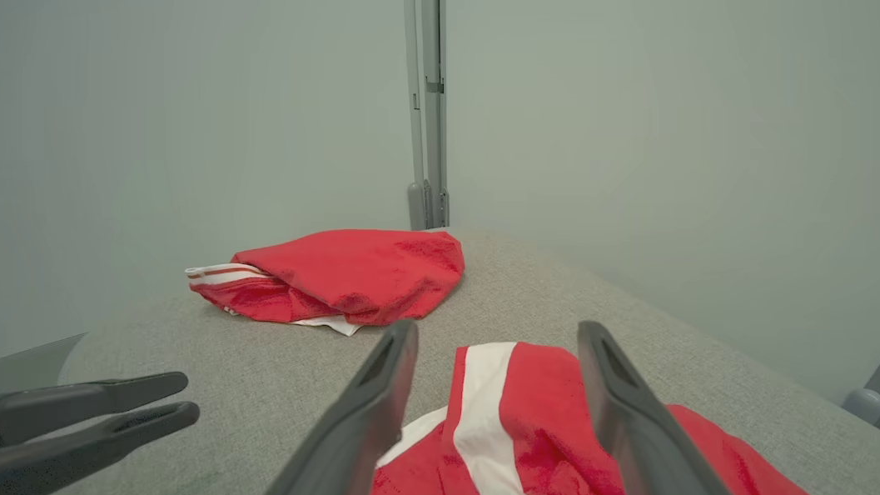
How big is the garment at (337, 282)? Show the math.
Physical span ≈ 23.7 cm
Edges: (189, 282), (458, 282)
Span in the image = 458 − 189 = 269 px
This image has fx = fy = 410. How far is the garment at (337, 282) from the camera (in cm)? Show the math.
Depth = focal length × physical span / span in the image = 410 × 23.7 / 269 = 36.1 cm
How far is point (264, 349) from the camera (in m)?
0.329
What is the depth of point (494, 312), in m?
0.375
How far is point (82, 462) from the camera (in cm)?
14.0
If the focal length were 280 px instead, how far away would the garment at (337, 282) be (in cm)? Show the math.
Depth = focal length × physical span / span in the image = 280 × 23.7 / 269 = 24.7 cm
